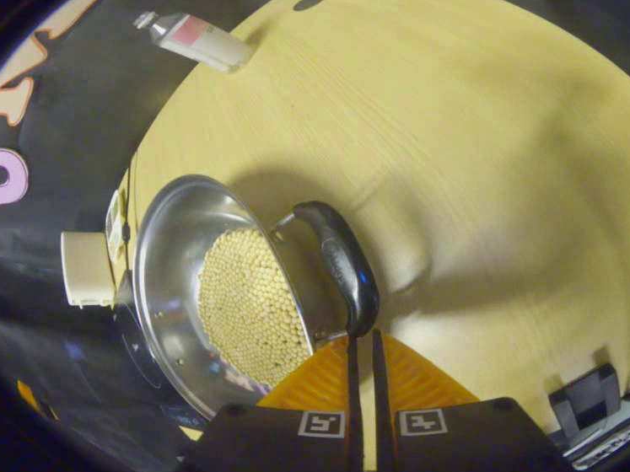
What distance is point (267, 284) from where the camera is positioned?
0.239 metres

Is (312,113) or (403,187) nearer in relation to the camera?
(403,187)

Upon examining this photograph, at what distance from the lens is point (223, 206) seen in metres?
0.244

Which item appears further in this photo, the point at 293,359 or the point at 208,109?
the point at 208,109

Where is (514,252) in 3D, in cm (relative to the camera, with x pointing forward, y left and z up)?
(13.2, -12.0, -1.2)

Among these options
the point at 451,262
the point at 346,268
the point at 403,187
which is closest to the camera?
the point at 346,268

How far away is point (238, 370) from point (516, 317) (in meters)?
0.285

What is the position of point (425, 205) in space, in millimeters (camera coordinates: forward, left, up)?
(168, -73, 23)

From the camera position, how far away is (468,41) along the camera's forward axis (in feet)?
0.466

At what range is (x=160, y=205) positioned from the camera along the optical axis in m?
0.237

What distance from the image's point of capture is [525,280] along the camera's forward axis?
0.418ft

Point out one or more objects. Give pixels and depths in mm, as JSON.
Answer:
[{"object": "steel pot", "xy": [169, 255], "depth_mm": 278}, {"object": "wooden table", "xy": [492, 170], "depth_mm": 141}]

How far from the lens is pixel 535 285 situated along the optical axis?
0.122 m

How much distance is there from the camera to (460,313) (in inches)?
5.95

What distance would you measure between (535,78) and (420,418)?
238 millimetres

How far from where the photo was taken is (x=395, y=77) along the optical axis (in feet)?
0.597

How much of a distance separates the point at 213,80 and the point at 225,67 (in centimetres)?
7.1

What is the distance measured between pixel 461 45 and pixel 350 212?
0.191 metres
